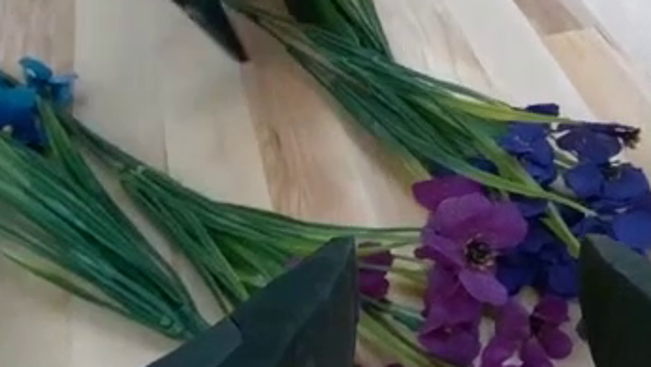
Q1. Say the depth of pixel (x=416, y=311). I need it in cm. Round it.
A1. Maybe 24 centimetres.

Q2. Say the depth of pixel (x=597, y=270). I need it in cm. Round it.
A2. Maybe 9 centimetres.

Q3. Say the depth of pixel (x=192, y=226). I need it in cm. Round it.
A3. Maybe 27 centimetres.

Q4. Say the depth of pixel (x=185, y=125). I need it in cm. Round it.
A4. Maybe 32 centimetres.

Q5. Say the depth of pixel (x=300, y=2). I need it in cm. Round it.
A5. Maybe 34 centimetres.

